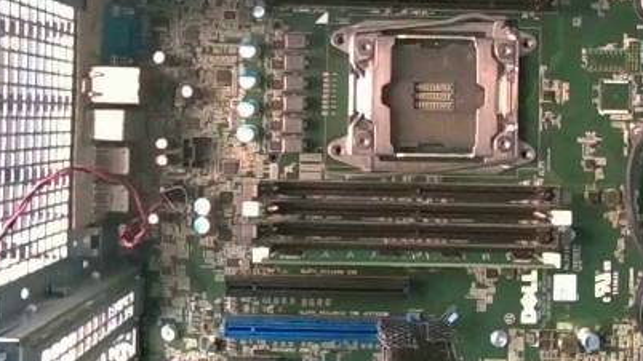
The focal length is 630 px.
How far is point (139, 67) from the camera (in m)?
0.294
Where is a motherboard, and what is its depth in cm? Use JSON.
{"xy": [395, 107], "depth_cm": 31.9}
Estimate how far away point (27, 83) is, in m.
0.248
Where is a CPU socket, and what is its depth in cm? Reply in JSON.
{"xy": [431, 83], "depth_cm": 32.0}
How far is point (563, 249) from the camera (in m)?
0.315
